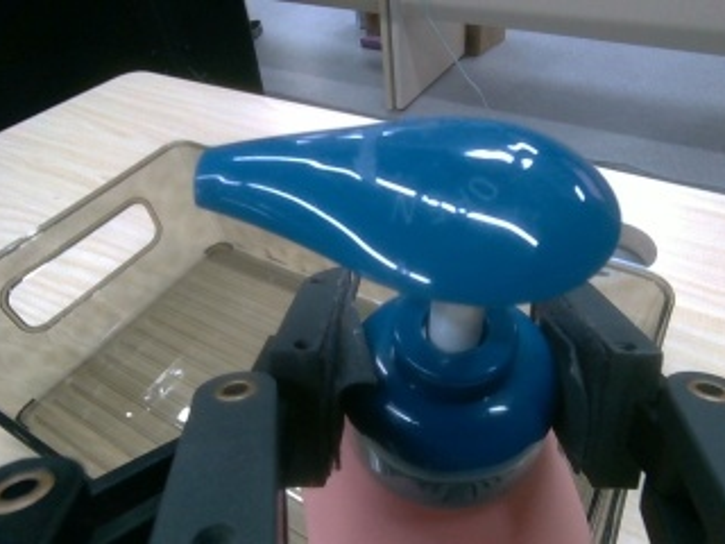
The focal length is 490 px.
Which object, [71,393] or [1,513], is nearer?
[1,513]

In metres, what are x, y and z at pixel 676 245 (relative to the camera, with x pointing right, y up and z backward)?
(0.192, 0.016, -0.288)

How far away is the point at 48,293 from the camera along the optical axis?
12.45 inches

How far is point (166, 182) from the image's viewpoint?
281 millimetres

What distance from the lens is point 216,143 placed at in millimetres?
434

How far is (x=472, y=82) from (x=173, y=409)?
1791mm

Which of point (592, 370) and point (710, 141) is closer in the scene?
point (592, 370)

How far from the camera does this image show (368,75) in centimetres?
194.1

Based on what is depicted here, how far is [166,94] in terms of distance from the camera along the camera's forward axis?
515mm

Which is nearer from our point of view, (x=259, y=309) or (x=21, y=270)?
(x=21, y=270)

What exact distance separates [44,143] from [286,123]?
0.719 feet

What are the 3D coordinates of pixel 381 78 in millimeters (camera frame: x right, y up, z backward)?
(78, 757, -1919)

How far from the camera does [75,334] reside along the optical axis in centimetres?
26.6

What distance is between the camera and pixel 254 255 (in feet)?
1.042

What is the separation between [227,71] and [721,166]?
4.580 ft

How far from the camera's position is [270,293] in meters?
0.295

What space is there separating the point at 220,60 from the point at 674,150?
4.300 ft

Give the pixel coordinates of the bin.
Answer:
[87, 243]
